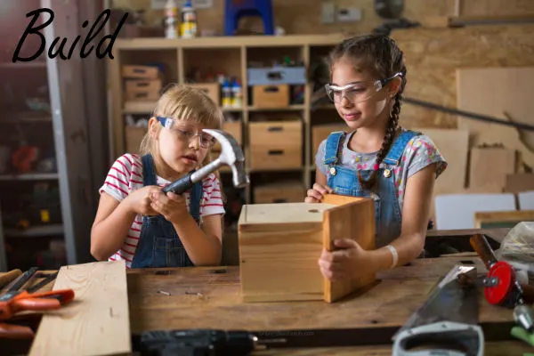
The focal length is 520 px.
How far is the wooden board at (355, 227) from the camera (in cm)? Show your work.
Endpoints: (336, 194), (335, 301)
Real size ≈ 24.3 cm
Apparent size = sqrt((336 - 335)^2 + (301 - 194)^2) = 107 px
Depth = focal length * real size / apparent size = 520 * 24.3 / 107 = 118.1 cm
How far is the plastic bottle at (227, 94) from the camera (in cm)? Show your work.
Endpoints: (226, 78), (226, 107)
Real size ≈ 23.6 cm
Apparent size = 107 - 78 = 29 px
Depth = focal length * real size / apparent size = 520 * 23.6 / 29 = 423.2 cm
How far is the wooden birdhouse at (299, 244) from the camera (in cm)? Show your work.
Endpoints: (238, 247), (374, 247)
Real size ≈ 30.7 cm
Apparent size = 374 - 238 = 136 px
Depth = focal length * real size / apparent size = 520 * 30.7 / 136 = 117.4 cm
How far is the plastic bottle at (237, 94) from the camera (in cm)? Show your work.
Endpoints: (236, 78), (236, 107)
Real size ≈ 23.8 cm
Apparent size = 107 - 78 = 29 px
Depth = focal length * real size / apparent size = 520 * 23.8 / 29 = 426.8 cm
